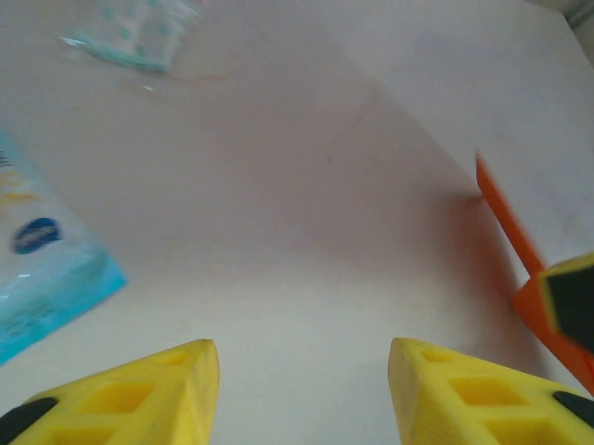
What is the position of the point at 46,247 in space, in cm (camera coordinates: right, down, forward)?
(-13.3, 1.4, 19.2)

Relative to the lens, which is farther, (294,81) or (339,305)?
(294,81)

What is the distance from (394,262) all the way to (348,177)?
79mm

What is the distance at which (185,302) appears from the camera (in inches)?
8.57

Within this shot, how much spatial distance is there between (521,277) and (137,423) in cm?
36.5

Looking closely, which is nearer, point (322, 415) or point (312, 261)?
point (322, 415)

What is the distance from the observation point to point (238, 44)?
31.7cm

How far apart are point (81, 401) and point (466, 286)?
30.4 cm

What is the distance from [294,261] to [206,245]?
0.06m

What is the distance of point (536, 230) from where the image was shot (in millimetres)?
375

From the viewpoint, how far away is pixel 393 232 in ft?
0.98

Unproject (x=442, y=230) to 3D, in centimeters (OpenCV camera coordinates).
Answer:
(12.8, 0.7, 32.2)

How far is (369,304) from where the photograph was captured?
0.868 ft

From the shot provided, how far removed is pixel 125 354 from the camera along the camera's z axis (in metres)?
0.20

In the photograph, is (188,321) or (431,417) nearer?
(431,417)

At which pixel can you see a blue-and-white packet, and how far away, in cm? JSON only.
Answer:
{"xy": [46, 269], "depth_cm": 18.9}

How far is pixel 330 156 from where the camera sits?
307 millimetres

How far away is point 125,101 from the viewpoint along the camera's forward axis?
25.5 centimetres
